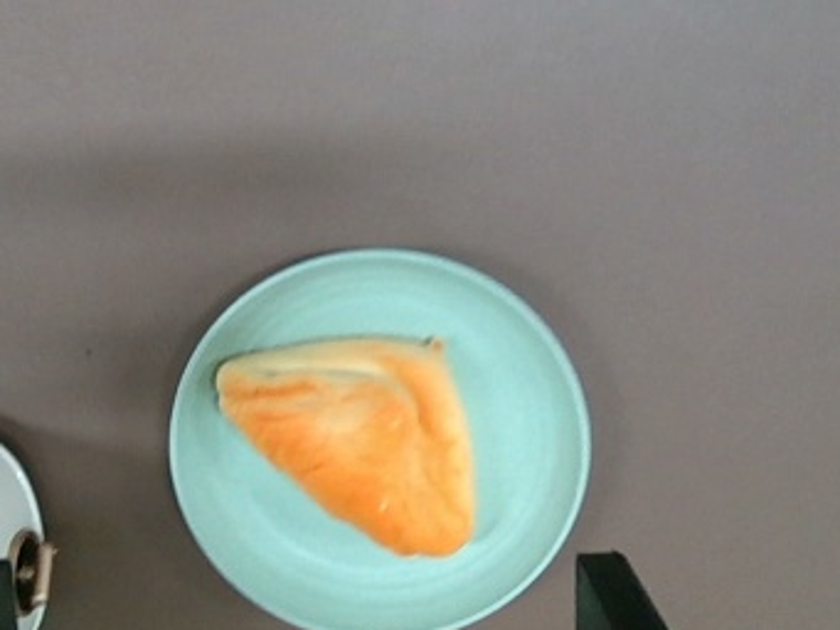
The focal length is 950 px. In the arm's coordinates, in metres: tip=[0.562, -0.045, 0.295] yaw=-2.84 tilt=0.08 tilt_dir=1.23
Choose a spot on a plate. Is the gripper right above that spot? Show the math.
Plate: at (540, 424)
Where the gripper would land: (377, 217)
Offset right in the picture ≈ 0.078 m
Offset up in the picture ≈ -0.101 m
Picture right, in the arm's axes = (cos(yaw), sin(yaw)) = (cos(-2.84), sin(-2.84)) = (-0.955, -0.297)
Picture up, in the arm's axes = (-sin(yaw), cos(yaw)) = (0.297, -0.955)
Move = offset right × picture right + offset up × picture up = 0.078 × (-0.955, -0.297) + (-0.101) × (0.297, -0.955) = (-0.104, 0.073) m
New position = tip + move = (0.562, -0.045) + (-0.104, 0.073) = (0.458, 0.028) m
Length of the move = √((-0.104)² + 0.073²) = 0.127 m
Lined up (within 0.02 m)? 0.127 ≥ 0.02, so no
